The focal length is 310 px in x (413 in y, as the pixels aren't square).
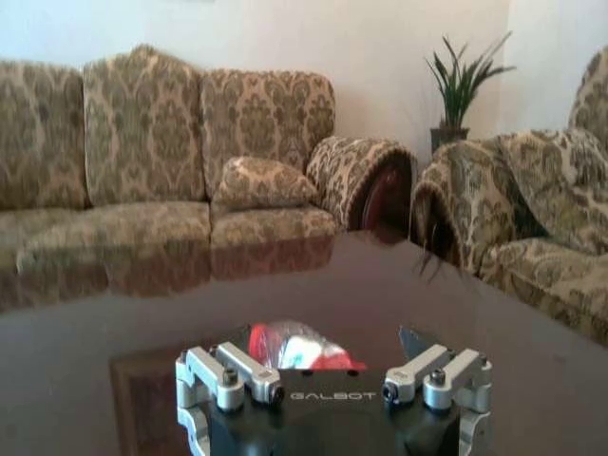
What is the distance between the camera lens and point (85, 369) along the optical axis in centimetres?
36.9

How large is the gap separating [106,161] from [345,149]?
3.662 feet

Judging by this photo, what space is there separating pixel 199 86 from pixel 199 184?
38.5cm

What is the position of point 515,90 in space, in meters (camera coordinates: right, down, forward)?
(1.657, -0.847, 2.421)

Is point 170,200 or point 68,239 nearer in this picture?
point 68,239

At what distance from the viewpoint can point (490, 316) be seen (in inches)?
18.52

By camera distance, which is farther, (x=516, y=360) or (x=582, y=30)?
(x=582, y=30)

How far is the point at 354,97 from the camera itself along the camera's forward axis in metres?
2.093

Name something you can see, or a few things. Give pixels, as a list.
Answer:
- bottle (295, 347)

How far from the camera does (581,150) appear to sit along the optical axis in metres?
1.004

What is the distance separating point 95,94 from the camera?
57.07 inches

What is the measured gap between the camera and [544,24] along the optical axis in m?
2.178

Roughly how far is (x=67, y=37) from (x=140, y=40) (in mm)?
340

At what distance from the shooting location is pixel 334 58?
2017mm

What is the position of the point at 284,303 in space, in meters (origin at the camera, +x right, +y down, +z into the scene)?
(-0.036, 0.088, 0.519)

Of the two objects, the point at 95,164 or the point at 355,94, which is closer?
the point at 95,164

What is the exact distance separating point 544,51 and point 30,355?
297.6cm

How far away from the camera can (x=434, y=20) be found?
216.9cm
